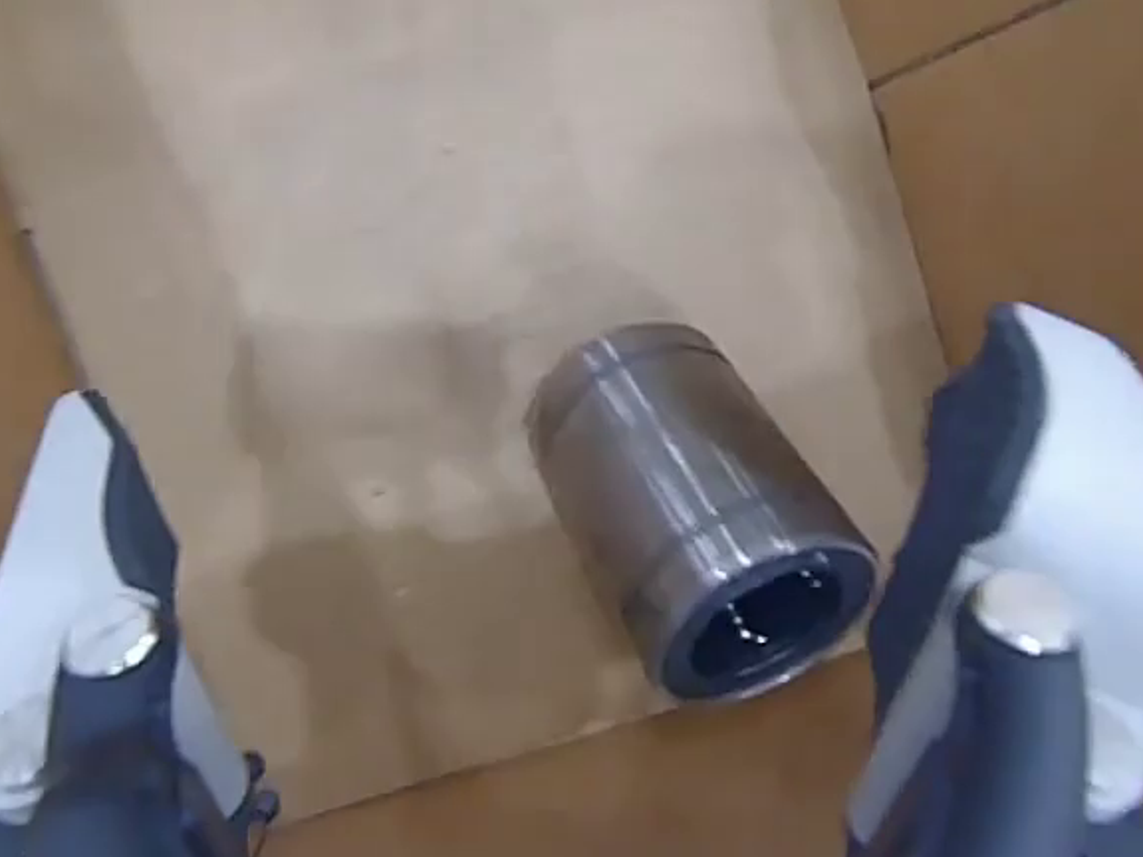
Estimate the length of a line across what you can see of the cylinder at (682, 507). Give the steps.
Physical span ~ 8.4 cm
Endpoints: (567, 354), (804, 670)
Span in pixels = sqrt((804 - 567)**2 + (670 - 354)**2) = 395 px
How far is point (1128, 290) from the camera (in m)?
0.165
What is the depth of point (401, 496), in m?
0.252
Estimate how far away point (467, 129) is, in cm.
24.0
